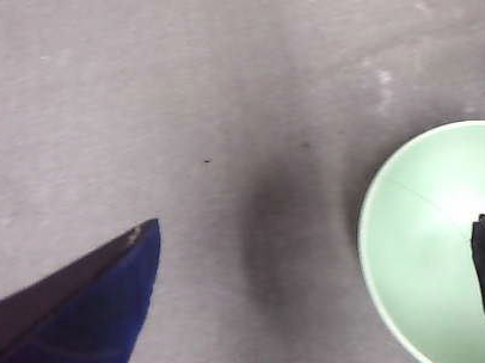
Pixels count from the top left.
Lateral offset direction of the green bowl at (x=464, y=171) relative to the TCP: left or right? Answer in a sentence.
The green bowl lies to the gripper's right.
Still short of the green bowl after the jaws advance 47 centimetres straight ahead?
No
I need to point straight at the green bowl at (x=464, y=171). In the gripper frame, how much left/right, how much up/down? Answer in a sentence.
Move 9.7 centimetres right and 8.2 centimetres down.
